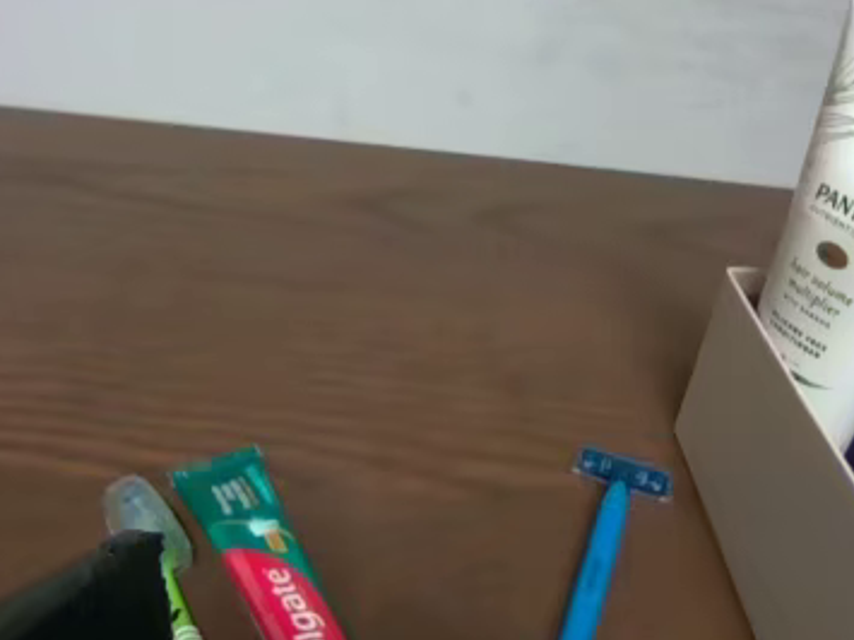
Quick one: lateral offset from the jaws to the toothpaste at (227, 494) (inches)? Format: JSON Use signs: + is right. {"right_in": -4.3}
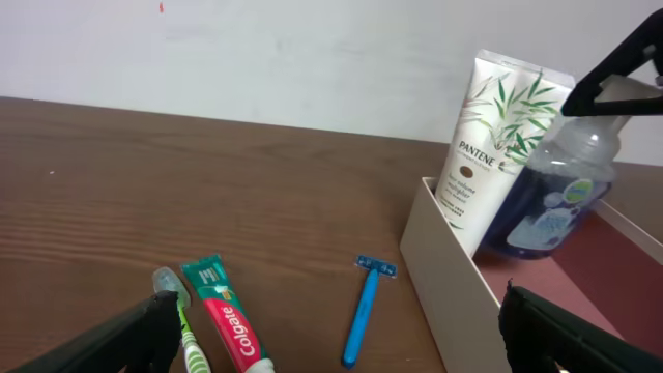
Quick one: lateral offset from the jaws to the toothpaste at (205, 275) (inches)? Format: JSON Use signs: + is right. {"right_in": -4.3}
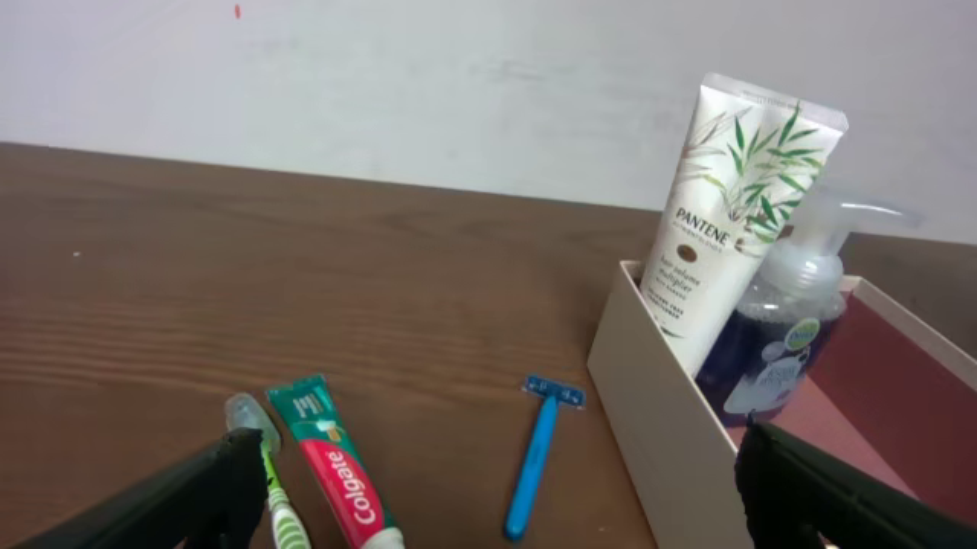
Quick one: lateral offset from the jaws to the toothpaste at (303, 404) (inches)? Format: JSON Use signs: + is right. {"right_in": -4.3}
